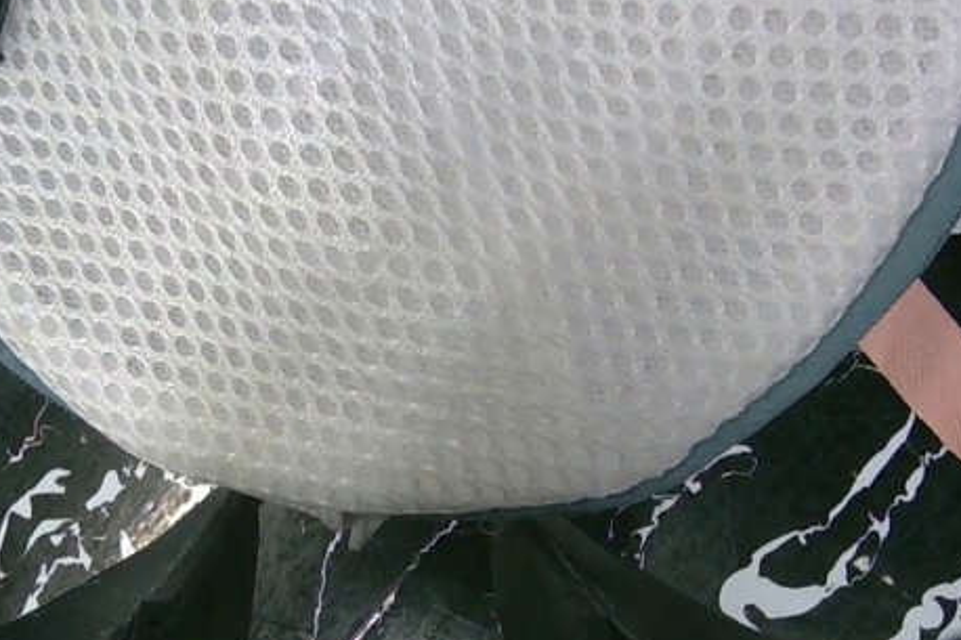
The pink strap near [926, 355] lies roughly 16cm from the fingertips.
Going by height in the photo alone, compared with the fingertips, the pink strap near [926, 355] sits higher.
